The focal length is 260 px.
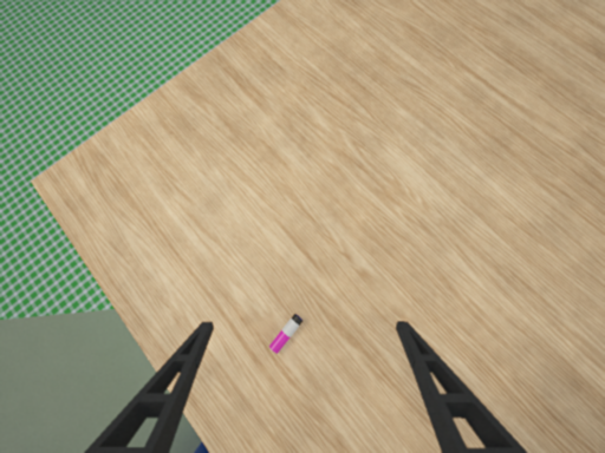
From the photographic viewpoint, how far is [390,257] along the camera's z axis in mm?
349

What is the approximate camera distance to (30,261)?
45.53 inches

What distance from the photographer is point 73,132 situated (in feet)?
4.28

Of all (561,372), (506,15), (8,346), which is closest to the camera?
(561,372)

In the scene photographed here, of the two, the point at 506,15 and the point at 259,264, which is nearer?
the point at 259,264

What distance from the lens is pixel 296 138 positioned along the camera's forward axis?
39.8 centimetres

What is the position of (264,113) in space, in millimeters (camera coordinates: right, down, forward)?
(-60, -177, 411)

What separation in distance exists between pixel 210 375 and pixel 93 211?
29.0 centimetres

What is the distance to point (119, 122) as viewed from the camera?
42.0 cm

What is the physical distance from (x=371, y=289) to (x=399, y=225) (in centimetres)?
9.5

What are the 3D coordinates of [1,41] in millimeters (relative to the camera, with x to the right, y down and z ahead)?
(-1687, -1037, 1470)

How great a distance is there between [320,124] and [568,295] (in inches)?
15.63

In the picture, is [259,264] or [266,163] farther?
[266,163]

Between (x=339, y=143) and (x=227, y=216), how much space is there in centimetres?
19.8

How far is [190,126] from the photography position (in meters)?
0.41

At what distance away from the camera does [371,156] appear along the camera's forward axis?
1.264 ft

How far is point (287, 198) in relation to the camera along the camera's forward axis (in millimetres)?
376
